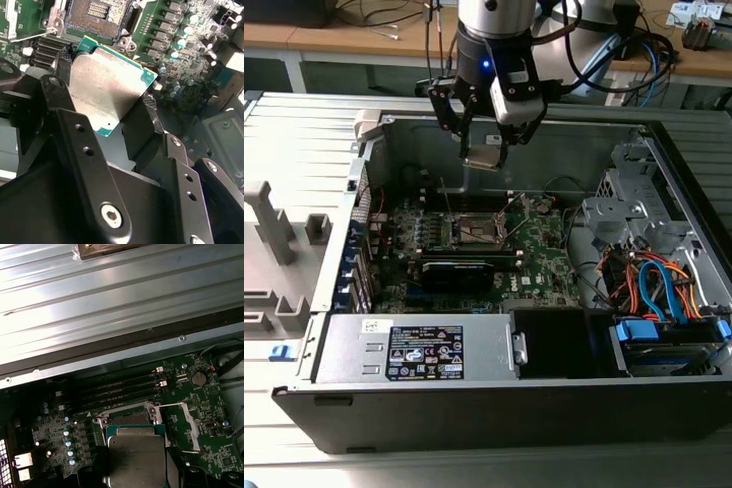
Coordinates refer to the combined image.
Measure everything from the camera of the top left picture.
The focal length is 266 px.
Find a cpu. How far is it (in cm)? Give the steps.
Location: (106, 82)
Edges: (70, 71), (131, 105)
Span in pixels = √((131 - 70)² + (105 - 71)²) = 70 px
True span ≈ 3.9 cm
Depth = focal length · true span / span in pixels = 266 · 3.9 / 70 = 14.8 cm
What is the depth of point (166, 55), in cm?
29.1
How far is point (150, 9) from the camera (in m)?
0.263
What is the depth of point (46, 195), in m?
0.068
